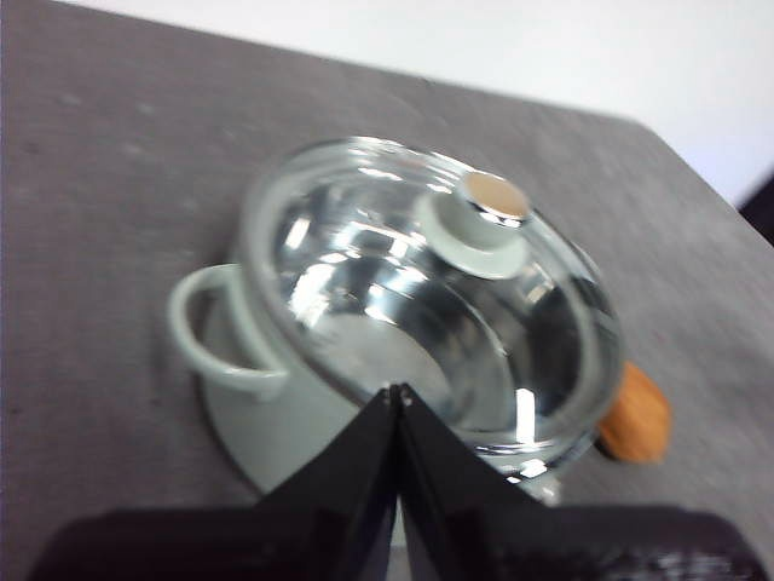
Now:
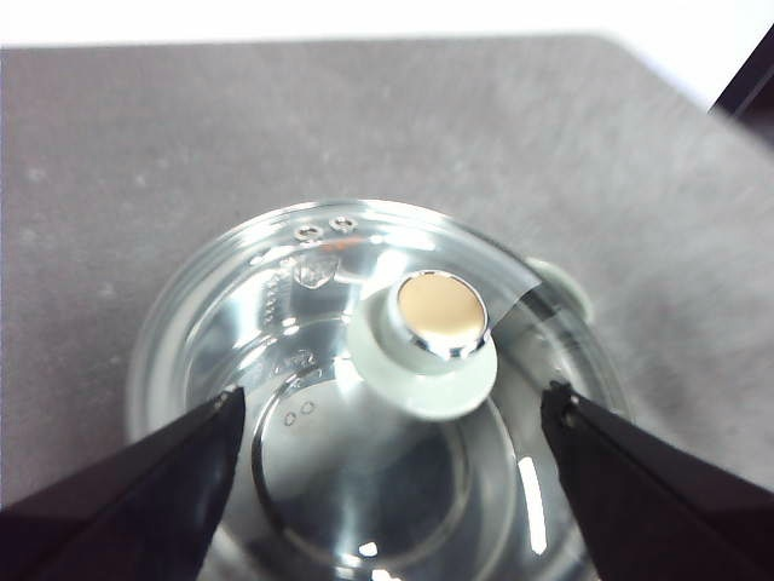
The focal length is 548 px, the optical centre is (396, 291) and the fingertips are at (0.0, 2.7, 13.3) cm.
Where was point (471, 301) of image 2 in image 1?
[517, 201]
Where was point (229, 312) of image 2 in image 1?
[322, 201]
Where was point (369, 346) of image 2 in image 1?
[432, 223]
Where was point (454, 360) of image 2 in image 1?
[499, 224]
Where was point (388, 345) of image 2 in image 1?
[448, 220]
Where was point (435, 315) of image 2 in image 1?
[491, 200]
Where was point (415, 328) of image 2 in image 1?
[475, 200]
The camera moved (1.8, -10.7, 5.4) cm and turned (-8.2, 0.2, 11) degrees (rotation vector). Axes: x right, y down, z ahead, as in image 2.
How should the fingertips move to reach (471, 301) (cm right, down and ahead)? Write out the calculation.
In image 1: (517, 201)
Lens distortion: small
Corrected for the turn = (517, 201) rotated by (8.2, -0.2, -11) degrees = (492, 96)
Parallax in y = 96 - 301 = -205 px
Pixels from centre = 96 - 291 = -195 px
Depth = (focal length · move down - pixels from centre · move ahead) / parallax = (548 · (-10.7) - (-195) · 5.4) / (-205) = (-5863.6 - (-1053)) / (-205) = -4810.6 / (-205) = 23.5 cm
Right of the camera = (x - centre x) · depth / focal length = (471 - 396) · 23.5 / 548 = 3.2 cm
Down from the camera = (y - centre y) · depth / focal length = (301 - 291) · 23.5 / 548 = 0.4 cm
Offset = (right, down, depth) - fingertips = (3.2, 0.4, 23.5) - (0.0, 2.7, 13.3) = (3.2, -2.3, 10.2) cm
Between the fingers? no
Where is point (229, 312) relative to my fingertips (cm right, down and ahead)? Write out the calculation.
In image 1: (322, 201)
Lens distortion: small
Corrected for the turn = (322, 201) rotated by (8.2, -0.2, -11) degrees = (294, 135)
Parallax in y = 135 - 312 = -177 px
Pixels from centre = 135 - 291 = -156 px
Depth = (focal length · move down - pixels from centre · move ahead) / parallax = (548 · (-10.7) - (-156) · 5.4) / (-177) = (-5863.6 - (-842.4)) / (-177) = -5021.2 / (-177) = 28.4 cm
Right of the camera = (x - centre x) · depth / focal length = (229 - 396) · 28.4 / 548 = -8.7 cm
Down from the camera = (y - centre y) · depth / focal length = (312 - 291) · 28.4 / 548 = 1.1 cm
Offset = (right, down, depth) - fingertips = (-8.7, 1.1, 28.4) - (0.0, 2.7, 13.3) = (-8.7, -1.6, 15.1) cm
Between the fingers? no
